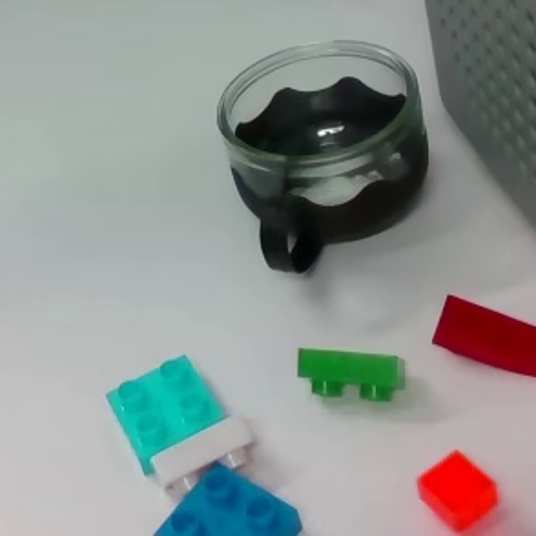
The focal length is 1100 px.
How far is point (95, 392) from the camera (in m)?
0.391
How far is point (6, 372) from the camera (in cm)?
41.1
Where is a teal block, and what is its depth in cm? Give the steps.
Location: (163, 407)
Edge pixels: (125, 435), (203, 384)
Apparent span = sqrt((203 - 125)^2 + (435 - 384)^2) = 93 px
True span ≈ 3.1 cm
Distance from the camera = focal length * true span / apparent span = 1100 * 3.1 / 93 = 36.7 cm
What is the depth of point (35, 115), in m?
0.539
